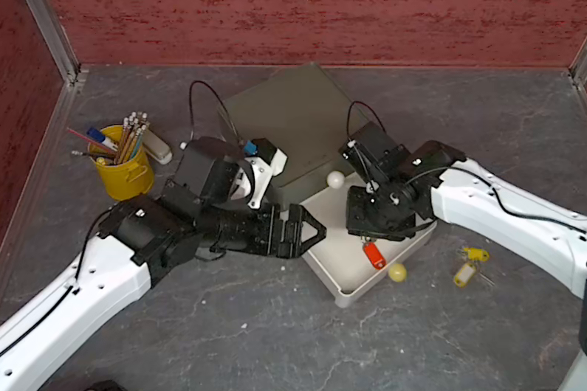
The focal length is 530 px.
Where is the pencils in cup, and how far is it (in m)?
(119, 151), 0.937 m
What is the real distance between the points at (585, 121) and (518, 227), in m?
0.782
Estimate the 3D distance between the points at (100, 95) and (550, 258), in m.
0.977
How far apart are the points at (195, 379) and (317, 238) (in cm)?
32.8
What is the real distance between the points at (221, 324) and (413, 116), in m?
0.579
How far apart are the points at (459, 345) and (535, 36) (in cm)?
70.4
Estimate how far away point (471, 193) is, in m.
0.568
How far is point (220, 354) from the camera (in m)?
0.839
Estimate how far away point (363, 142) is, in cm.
67.8
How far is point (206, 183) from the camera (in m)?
0.580
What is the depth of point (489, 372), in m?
0.826
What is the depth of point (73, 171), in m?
1.057
